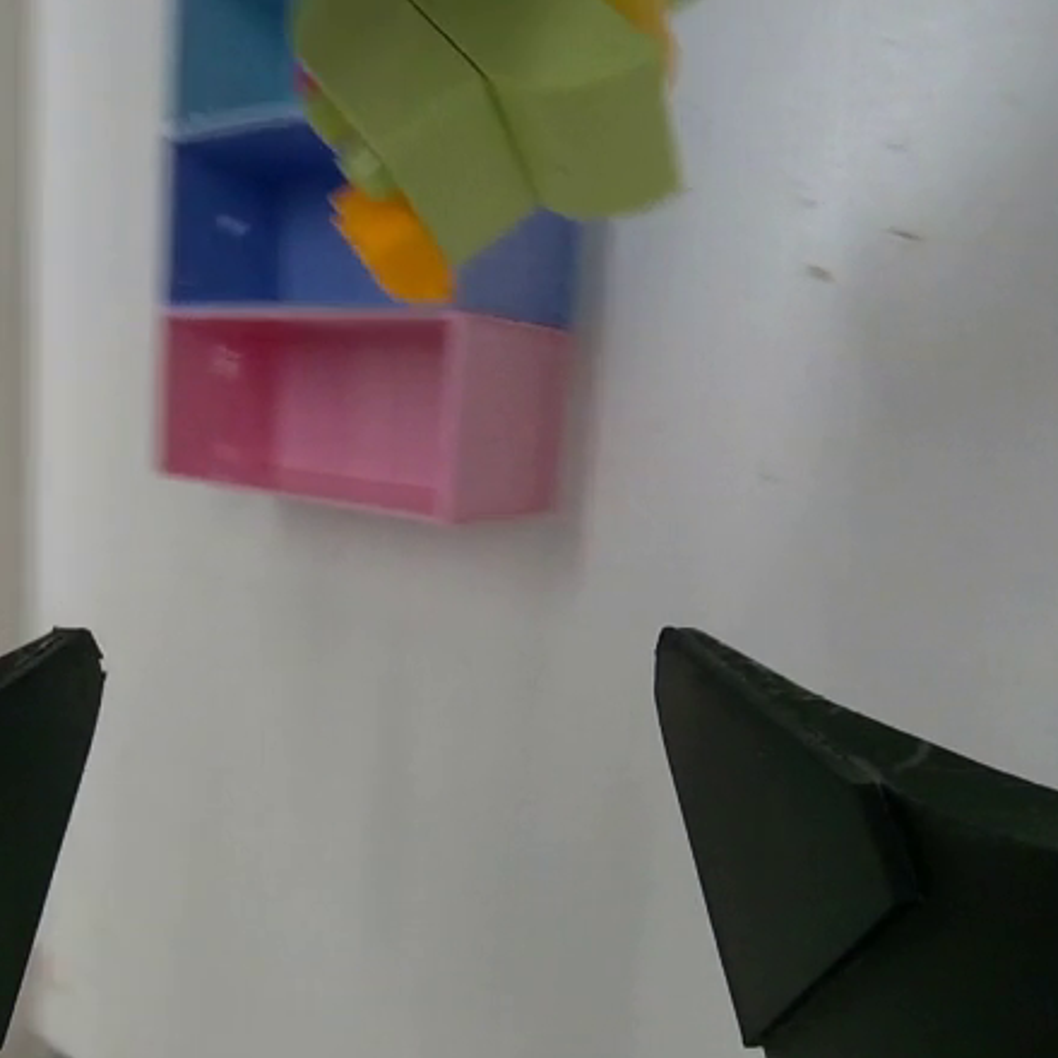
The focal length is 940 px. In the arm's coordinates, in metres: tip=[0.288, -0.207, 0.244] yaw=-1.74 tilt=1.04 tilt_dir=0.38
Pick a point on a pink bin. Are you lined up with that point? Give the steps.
Pink bin: pixel (395, 412)
Spot straight below the gripper: (828, 560)
Error right in the image ≈ -0.187 m
Error up in the image ≈ 0.060 m
Image right, in the arm's axes = (cos(yaw), sin(yaw)) = (cos(-1.74), sin(-1.74)) = (-0.168, -0.986)
Image up, in the arm's axes = (-sin(yaw), cos(yaw)) = (0.986, -0.168)
Move = error right × image right + error up × image up = -0.187 × (-0.168, -0.986) + 0.060 × (0.986, -0.168) = (0.091, 0.174) m
Target = tip + move = (0.288, -0.207) + (0.091, 0.174) = (0.379, -0.033) m
Length of the move = √(0.091² + 0.174²) = 0.196 m
Lined up (within 0.02 m)? 0.196 ≥ 0.02, so no
